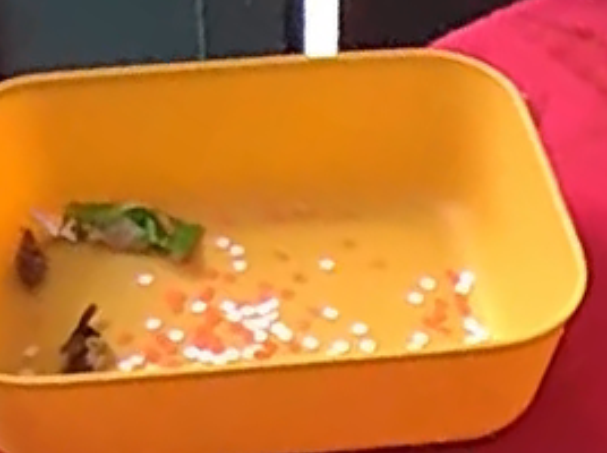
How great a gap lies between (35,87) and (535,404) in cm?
20.1

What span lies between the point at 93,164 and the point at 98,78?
0.104ft

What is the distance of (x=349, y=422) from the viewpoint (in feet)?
1.302

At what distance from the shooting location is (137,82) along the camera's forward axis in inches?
18.56

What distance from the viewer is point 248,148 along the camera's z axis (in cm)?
48.3

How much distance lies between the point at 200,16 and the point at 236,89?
0.712 feet

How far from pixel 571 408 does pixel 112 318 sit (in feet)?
0.507

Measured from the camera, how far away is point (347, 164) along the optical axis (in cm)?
48.3

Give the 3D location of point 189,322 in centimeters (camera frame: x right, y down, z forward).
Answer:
(-3.9, 3.3, 45.1)

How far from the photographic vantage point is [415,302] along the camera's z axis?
18.22 inches

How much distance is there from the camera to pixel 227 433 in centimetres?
39.1

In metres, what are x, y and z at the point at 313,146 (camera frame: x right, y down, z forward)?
(0.004, -0.029, 0.482)

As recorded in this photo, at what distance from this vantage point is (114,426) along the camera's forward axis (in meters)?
0.382

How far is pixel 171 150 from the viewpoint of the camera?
0.479m

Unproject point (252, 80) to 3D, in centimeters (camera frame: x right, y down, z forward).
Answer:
(-1.8, -5.2, 47.6)

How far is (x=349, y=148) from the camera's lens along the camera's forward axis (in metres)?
0.481

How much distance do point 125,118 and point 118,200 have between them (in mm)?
31

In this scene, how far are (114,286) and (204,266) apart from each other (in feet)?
0.110
